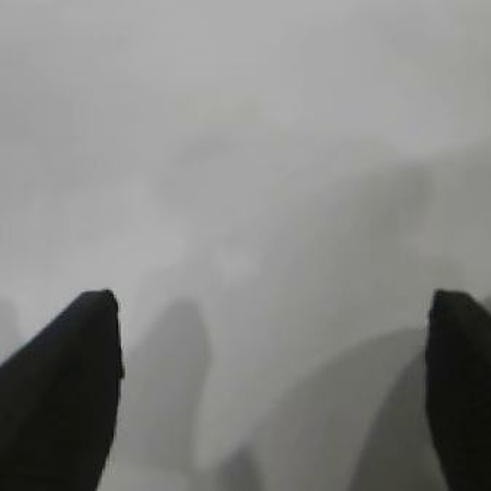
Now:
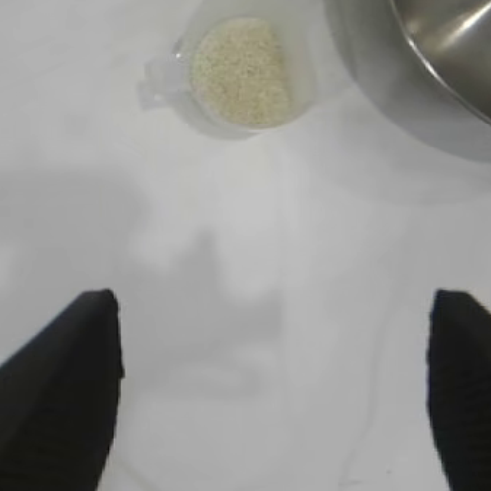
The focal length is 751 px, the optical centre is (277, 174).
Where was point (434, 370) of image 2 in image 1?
on the gripper
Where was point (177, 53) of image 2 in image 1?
out of view
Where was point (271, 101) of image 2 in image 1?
out of view
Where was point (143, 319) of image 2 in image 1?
out of view
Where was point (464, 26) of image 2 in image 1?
out of view
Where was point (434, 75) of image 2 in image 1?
out of view
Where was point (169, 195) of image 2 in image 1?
out of view
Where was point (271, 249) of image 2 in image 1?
out of view
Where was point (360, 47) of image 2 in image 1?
out of view
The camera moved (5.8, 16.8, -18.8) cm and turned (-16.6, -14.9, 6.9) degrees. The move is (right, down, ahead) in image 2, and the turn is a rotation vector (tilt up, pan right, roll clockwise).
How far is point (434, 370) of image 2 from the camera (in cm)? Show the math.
In image 1: it moves with the camera, so can't triangulate
Depth by eye ≈ 11.8 cm
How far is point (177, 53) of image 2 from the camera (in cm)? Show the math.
In image 1: out of view, so can't triangulate
Depth by eye ≈ 42.0 cm
